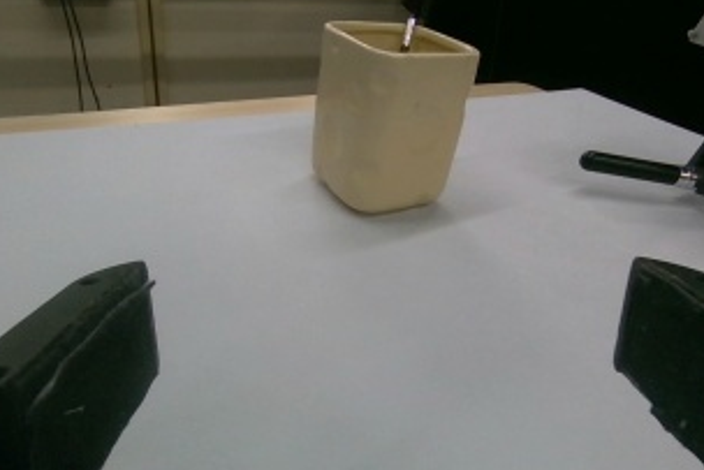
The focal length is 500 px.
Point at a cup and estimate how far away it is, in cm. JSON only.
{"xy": [394, 114], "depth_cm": 29.7}
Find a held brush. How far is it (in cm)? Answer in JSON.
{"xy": [635, 165], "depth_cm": 39.9}
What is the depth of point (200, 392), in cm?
20.8
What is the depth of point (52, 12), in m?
1.221
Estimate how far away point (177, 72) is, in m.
1.480
